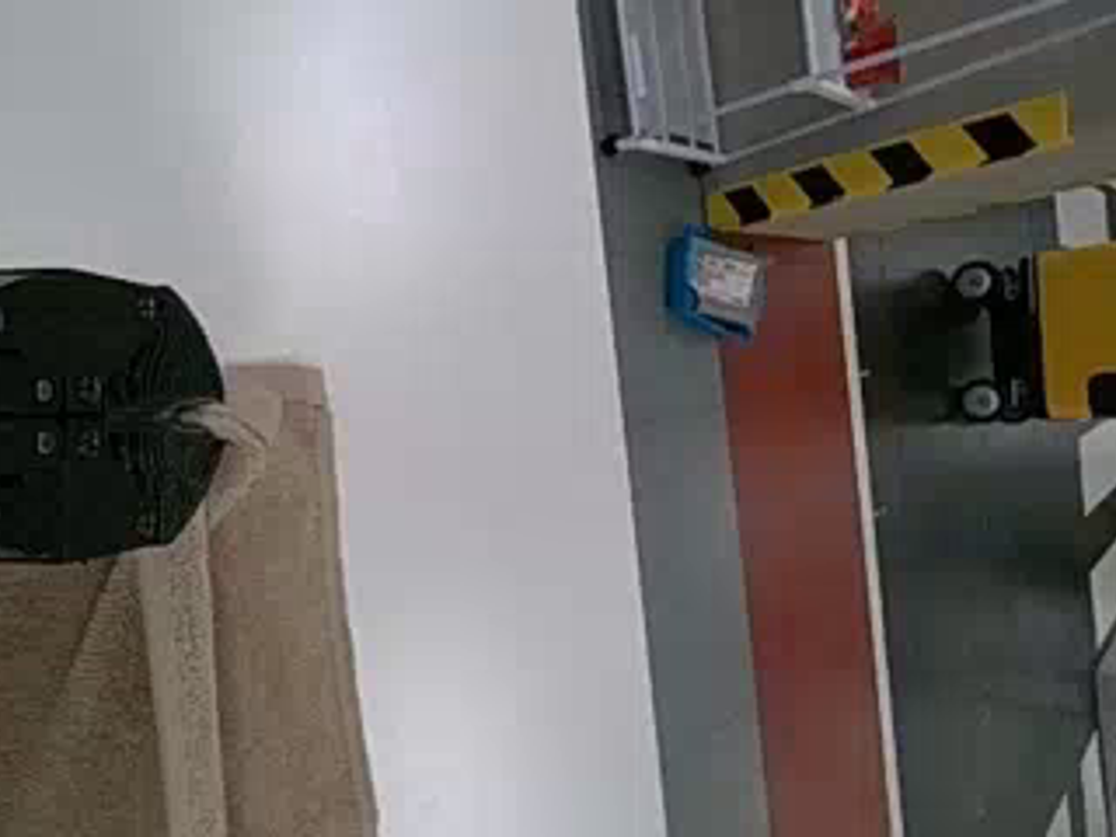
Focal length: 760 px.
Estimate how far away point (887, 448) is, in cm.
291.3
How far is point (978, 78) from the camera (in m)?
1.54
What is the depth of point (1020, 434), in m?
4.23
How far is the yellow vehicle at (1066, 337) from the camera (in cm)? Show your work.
Physical span: about 70.4 cm
Edges: (1059, 252), (1073, 419)
Span in pixels = sqrt((1073 - 1059)^2 + (419 - 252)^2) = 168 px
Distance from the camera = focal length * physical span / span in pixels = 760 * 70.4 / 168 = 318.5 cm
